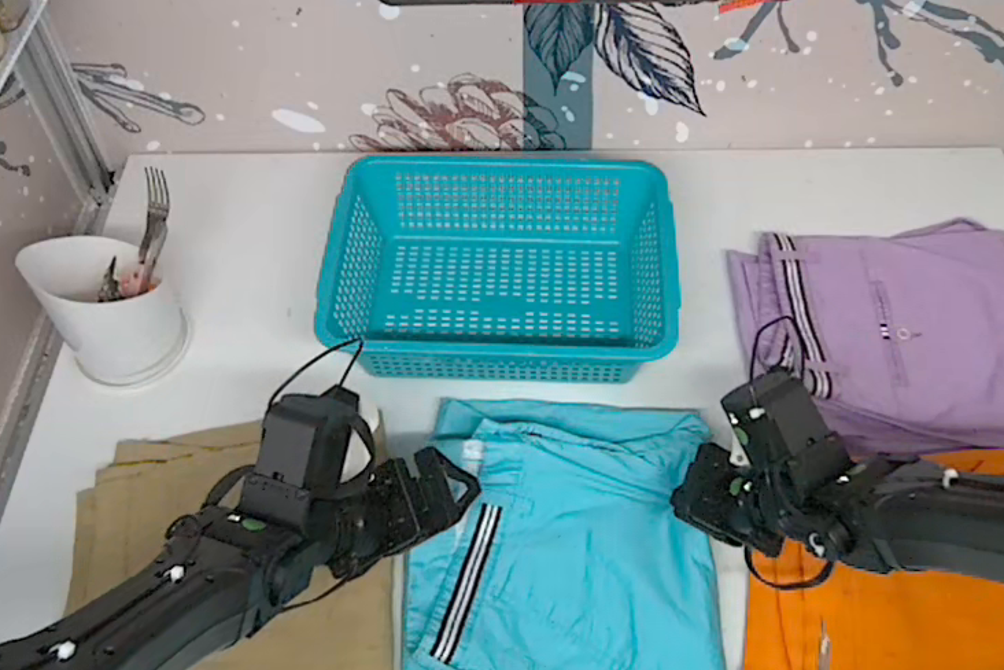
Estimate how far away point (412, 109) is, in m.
1.231
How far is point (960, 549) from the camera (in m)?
0.601
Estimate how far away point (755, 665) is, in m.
0.851
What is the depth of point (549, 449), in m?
0.927
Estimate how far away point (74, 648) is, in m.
0.492
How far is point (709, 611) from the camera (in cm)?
84.9
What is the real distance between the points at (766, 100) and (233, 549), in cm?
85.4
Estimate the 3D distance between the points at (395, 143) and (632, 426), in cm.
48.8
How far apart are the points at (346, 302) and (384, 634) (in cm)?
33.0
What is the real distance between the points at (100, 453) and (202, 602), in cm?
47.0
